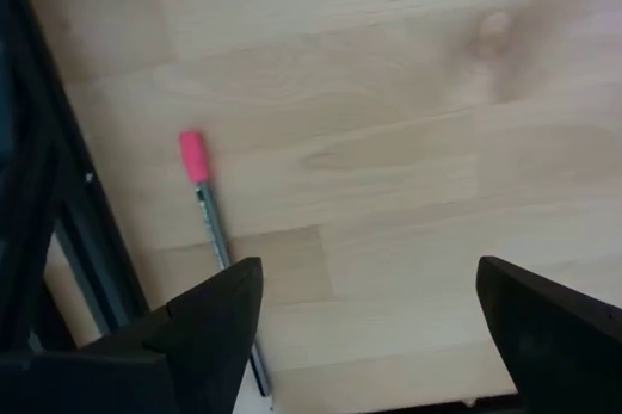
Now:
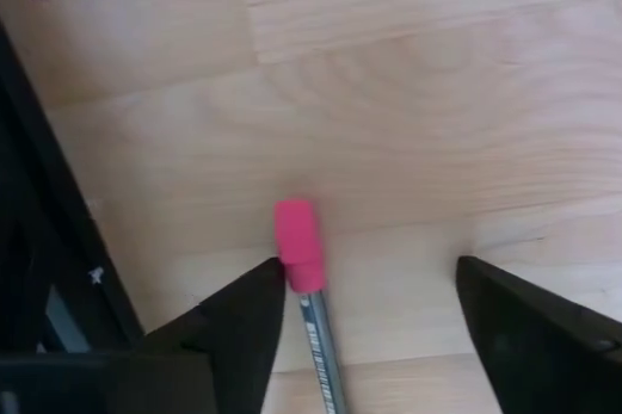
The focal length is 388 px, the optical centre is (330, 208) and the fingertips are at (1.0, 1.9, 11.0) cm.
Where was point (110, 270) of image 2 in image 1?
[95, 176]
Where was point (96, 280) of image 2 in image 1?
[88, 179]
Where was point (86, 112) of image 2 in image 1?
[86, 87]
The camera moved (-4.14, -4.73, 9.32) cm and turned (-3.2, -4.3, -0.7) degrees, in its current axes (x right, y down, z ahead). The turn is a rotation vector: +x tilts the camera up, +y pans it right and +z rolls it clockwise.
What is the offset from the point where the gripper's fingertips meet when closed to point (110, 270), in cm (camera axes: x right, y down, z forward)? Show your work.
In image 1: (95, 176)
Lens distortion: small
Corrected for the turn = (95, 176) rotated by (3.2, 4.3, 0.7) degrees = (132, 153)
Parallax in y = 153 − 270 = -117 px
Pixels from centre = 153 − 208 = -55 px
Depth = (focal length × move down − pixels from centre × move ahead) / parallax = (388 × (-4.73) − (-55) × 9.32) / (-117) = (-1835.24 − (-512.6)) / (-117) = -1322.64 / (-117) = 11.3 cm
Right of the camera = (x − centre x) × depth / focal length = (110 − 330) × 11.3 / 388 = -6.4 cm
Down from the camera = (y − centre y) × depth / focal length = (270 − 208) × 11.3 / 388 = 1.8 cm
From the fingertips = (right, down, depth) − fingertips = (-6.4, 1.8, 11.3) − (1.0, 1.9, 11.0) = (-7.4, -0.1, 0.3) cm
Between the fingers? no
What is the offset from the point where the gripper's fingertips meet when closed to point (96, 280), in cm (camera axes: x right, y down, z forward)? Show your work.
In image 1: (88, 179)
Lens distortion: small
Corrected for the turn = (88, 179) rotated by (3.2, 4.3, 0.7) degrees = (126, 156)
Parallax in y = 156 − 280 = -124 px
Pixels from centre = 156 − 208 = -52 px
Depth = (focal length × move down − pixels from centre × move ahead) / parallax = (388 × (-4.73) − (-52) × 9.32) / (-124) = (-1835.24 − (-484.64)) / (-124) = -1350.6 / (-124) = 10.9 cm
Right of the camera = (x − centre x) × depth / focal length = (96 − 330) × 10.9 / 388 = -6.6 cm
Down from the camera = (y − centre y) × depth / focal length = (280 − 208) × 10.9 / 388 = 2.0 cm
From the fingertips = (right, down, depth) − fingertips = (-6.6, 2.0, 10.9) − (1.0, 1.9, 11.0) = (-7.6, 0.1, -0.1) cm
Between the fingers? no
